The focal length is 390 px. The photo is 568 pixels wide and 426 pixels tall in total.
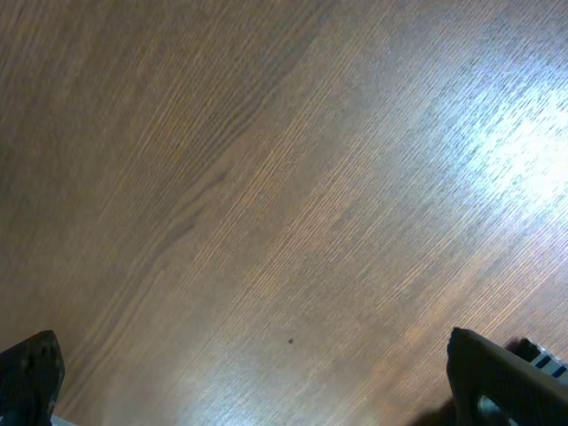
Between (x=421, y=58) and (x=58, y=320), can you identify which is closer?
(x=421, y=58)

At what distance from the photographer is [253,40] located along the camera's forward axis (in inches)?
10.71

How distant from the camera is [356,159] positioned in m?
0.307

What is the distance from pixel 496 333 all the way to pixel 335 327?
0.485 feet

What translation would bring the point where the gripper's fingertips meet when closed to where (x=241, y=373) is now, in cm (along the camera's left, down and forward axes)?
(3.2, 12.2, 27.7)

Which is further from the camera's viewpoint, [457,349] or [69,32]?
[69,32]

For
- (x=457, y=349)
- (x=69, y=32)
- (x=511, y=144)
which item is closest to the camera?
(x=457, y=349)

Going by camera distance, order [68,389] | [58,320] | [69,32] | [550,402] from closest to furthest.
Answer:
[550,402], [69,32], [58,320], [68,389]

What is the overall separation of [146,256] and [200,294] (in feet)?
0.193

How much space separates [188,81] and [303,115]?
0.293ft

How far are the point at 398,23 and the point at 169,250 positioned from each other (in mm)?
247

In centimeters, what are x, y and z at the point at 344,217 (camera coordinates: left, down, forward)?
(-4.9, 0.3, 32.3)

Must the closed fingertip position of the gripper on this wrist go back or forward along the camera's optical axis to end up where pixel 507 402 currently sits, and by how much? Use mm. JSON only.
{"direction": "back", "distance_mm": 21}

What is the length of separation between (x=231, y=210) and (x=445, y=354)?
0.245m

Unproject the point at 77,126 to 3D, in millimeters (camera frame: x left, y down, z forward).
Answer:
(160, -68, 282)

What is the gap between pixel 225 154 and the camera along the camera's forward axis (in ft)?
0.978

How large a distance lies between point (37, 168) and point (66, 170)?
24 mm

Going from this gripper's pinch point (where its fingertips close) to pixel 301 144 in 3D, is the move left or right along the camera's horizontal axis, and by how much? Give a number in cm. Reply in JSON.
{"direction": "right", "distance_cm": 2.2}

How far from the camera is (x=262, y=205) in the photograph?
0.314 metres

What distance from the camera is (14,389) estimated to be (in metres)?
0.075

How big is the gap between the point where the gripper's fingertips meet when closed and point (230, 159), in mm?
221

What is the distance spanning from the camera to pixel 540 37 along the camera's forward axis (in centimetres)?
28.6

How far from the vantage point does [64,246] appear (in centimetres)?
31.5

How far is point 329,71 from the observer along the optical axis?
283 millimetres

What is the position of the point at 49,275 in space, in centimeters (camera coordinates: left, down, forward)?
(21.0, 5.6, 32.3)

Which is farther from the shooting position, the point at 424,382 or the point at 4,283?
the point at 424,382

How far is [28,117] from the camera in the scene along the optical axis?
277 millimetres
